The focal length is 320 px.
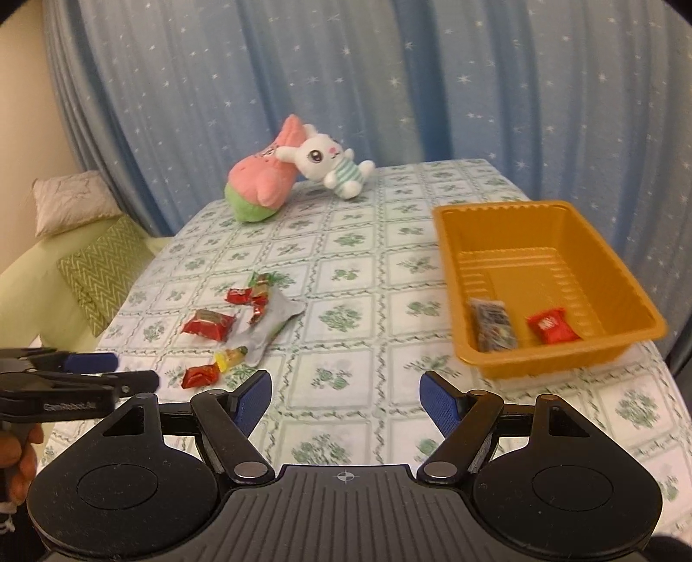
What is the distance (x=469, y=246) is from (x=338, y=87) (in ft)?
2.081

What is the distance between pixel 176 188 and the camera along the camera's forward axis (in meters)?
1.176

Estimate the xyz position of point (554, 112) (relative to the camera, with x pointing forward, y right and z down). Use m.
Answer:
(0.595, 0.535, -0.478)

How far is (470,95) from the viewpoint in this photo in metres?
0.655

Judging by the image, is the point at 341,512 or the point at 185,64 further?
the point at 185,64

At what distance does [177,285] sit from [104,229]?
97.5 cm

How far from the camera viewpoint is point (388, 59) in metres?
0.595

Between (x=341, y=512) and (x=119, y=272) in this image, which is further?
(x=119, y=272)

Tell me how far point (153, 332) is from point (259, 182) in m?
0.331

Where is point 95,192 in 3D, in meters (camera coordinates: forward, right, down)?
(1.072, -1.114, -0.477)

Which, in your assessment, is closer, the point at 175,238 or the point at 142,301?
the point at 142,301

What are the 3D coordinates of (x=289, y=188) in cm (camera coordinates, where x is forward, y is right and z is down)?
(62.8, -11.4, -22.5)

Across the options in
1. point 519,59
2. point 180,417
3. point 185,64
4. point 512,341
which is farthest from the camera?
point 185,64

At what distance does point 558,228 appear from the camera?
37.8 cm

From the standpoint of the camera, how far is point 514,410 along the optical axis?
81 mm

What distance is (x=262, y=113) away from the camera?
87.9cm

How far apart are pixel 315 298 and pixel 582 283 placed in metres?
0.346

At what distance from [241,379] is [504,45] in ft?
2.965

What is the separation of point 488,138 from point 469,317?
0.648 metres

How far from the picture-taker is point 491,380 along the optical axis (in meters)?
0.271

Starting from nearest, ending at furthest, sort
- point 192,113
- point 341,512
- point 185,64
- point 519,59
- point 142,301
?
point 341,512, point 142,301, point 519,59, point 185,64, point 192,113

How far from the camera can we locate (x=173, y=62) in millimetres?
768

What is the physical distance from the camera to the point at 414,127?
2.284 ft
